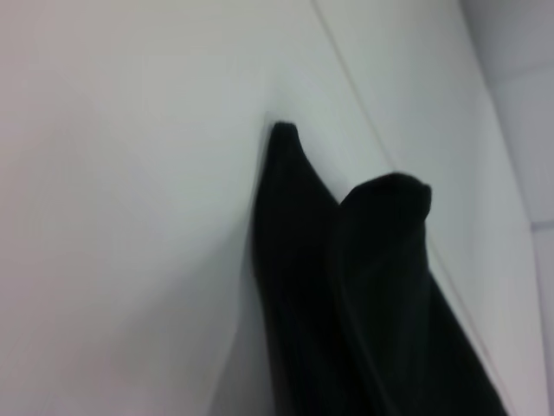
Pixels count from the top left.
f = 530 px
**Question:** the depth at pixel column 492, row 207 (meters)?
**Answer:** It's 0.815 m away.

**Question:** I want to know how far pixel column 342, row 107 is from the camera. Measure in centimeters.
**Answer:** Roughly 37.0 cm.

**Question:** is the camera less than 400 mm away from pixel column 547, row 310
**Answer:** no

